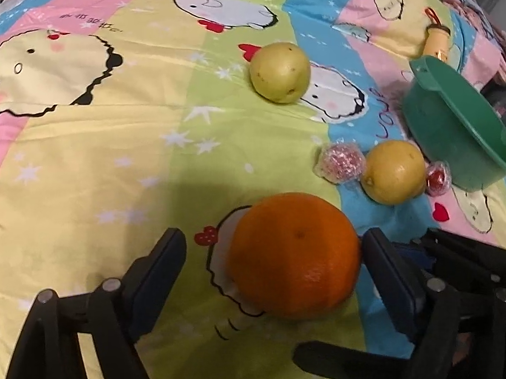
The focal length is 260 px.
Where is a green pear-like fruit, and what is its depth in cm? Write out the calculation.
Position in the image: (280, 72)
Edges: (249, 73), (310, 73)
Span in pixels = 310 − 249 = 61 px
True span ≈ 5.3 cm
Depth = focal length × true span / span in pixels = 260 × 5.3 / 61 = 22.6 cm
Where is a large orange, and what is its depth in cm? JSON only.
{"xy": [294, 254], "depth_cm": 9.9}
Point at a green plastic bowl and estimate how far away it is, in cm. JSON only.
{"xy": [438, 130], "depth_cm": 24.7}
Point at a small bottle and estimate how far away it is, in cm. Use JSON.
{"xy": [437, 39], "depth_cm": 49.6}
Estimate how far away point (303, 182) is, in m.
0.185
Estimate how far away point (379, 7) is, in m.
0.470
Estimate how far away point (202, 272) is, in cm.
12.0
